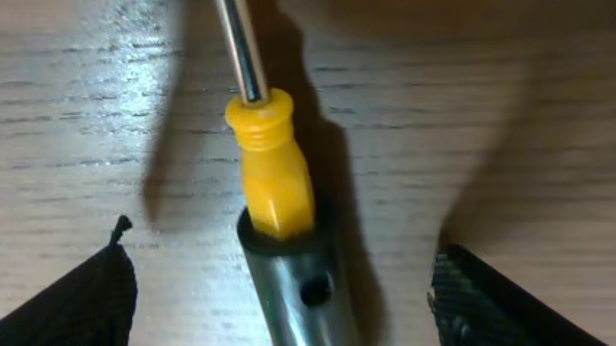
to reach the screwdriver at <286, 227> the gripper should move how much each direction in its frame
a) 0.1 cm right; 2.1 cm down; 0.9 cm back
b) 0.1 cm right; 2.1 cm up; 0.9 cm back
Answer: b
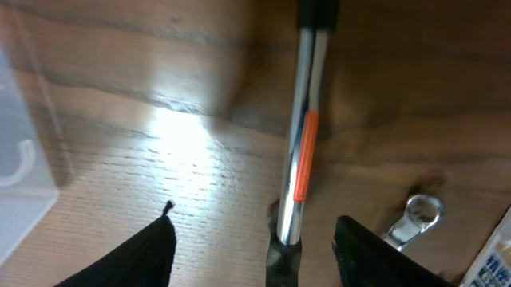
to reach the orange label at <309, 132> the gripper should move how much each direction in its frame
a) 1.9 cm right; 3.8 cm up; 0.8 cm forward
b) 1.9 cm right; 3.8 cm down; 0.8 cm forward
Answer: a
